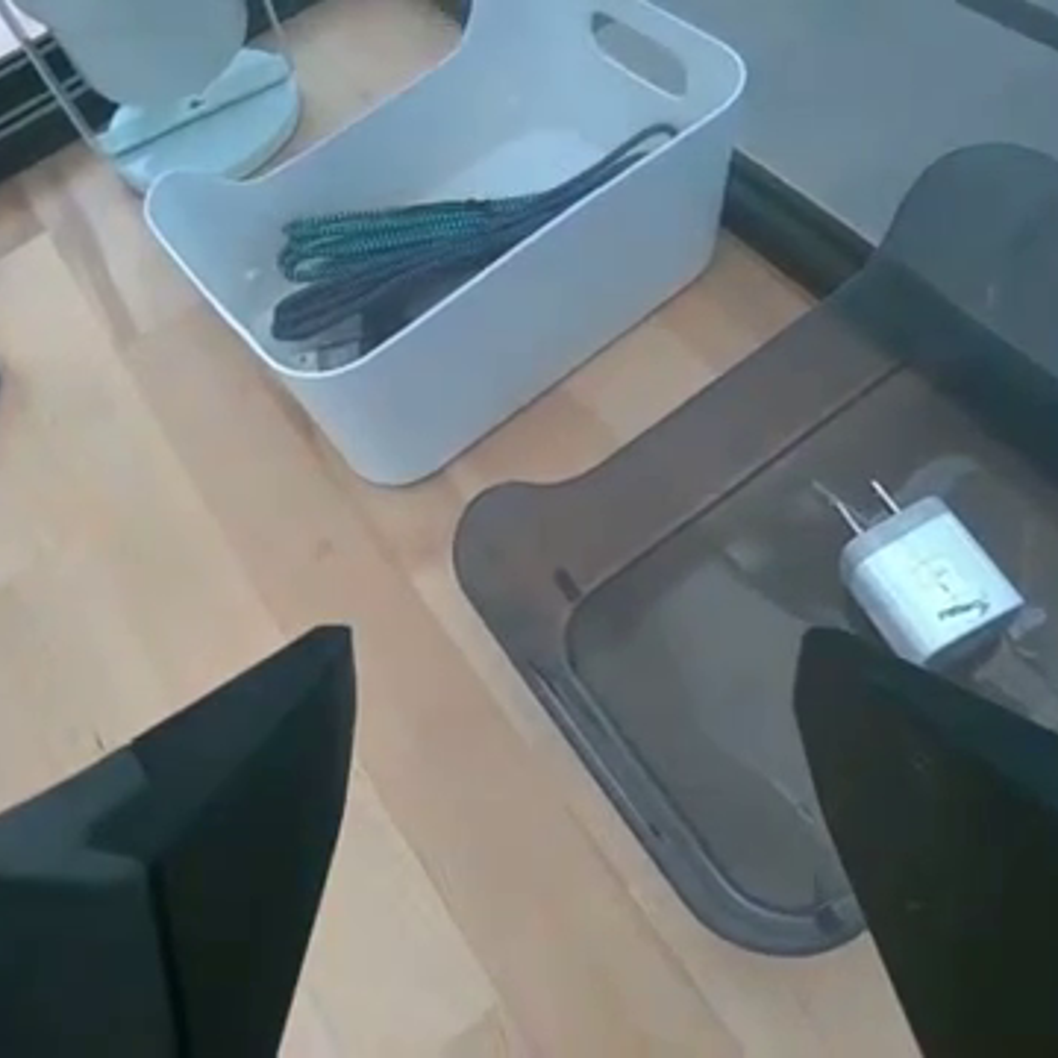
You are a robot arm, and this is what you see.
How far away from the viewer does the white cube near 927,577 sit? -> About 27.0 centimetres
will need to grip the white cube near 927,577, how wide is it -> About 3.7 centimetres
